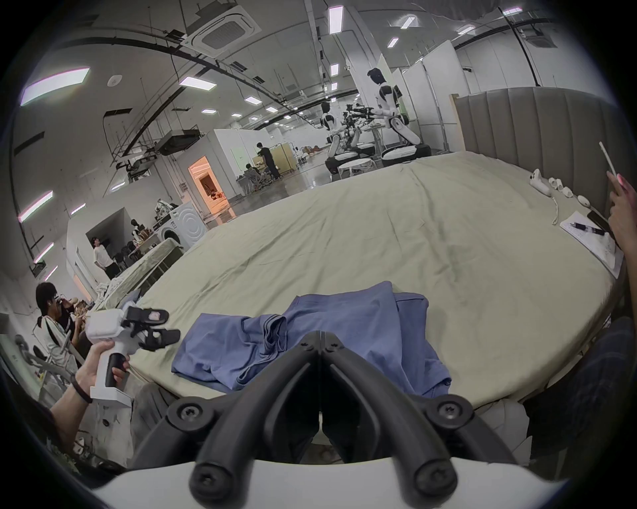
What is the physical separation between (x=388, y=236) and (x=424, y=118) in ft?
13.255

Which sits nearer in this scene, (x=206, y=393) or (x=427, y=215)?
(x=206, y=393)

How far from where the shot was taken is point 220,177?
6547 millimetres

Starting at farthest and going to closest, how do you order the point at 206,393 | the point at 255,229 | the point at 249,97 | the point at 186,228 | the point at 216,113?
1. the point at 216,113
2. the point at 249,97
3. the point at 186,228
4. the point at 255,229
5. the point at 206,393

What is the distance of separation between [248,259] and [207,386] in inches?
15.29

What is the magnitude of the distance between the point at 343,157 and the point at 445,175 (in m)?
3.391

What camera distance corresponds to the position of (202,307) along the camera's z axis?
425 mm

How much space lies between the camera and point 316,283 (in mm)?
357

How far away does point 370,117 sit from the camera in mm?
2193

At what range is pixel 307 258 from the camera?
44.2cm

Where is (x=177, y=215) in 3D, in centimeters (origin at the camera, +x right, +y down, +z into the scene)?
(-210.4, -59.0, 227.8)

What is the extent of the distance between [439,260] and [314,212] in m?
0.509

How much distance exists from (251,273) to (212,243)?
0.634 metres

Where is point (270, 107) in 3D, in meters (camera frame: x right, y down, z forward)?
(-2.053, -6.362, 6.362)

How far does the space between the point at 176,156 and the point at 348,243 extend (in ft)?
30.265

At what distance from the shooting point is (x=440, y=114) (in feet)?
7.038

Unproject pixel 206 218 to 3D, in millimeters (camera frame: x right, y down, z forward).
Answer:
(-4385, -1433, 6512)

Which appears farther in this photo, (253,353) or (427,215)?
(427,215)

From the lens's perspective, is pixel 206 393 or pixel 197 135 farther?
pixel 197 135

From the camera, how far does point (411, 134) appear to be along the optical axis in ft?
6.685

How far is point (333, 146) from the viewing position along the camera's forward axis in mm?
3552

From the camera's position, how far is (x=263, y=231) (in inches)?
29.39

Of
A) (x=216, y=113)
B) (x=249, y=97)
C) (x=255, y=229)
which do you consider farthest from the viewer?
(x=216, y=113)
